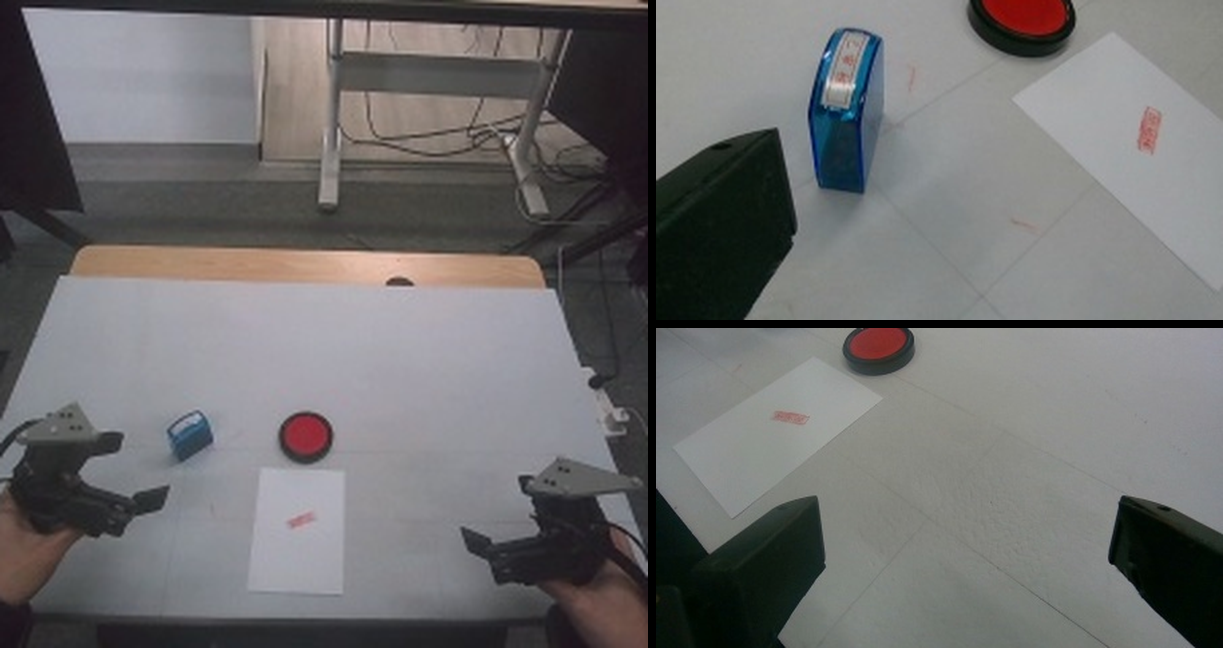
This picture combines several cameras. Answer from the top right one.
Ranking the blue self-inking stamp at 845,107 and the spot at pixel 1099,191 by depth, the farther comes out as the spot at pixel 1099,191.
The estimated distance from the spot at pixel 1099,191 to the blue self-inking stamp at 845,107 is 13.6 cm.
Measured from the camera, the spot at pixel 946,277 is 19.2 cm away.
When the spot at pixel 762,319 and the spot at pixel 920,234 are compared by camera distance, the farther is the spot at pixel 920,234.
The spot at pixel 1127,128 has a depth from the camera of 25.4 cm.
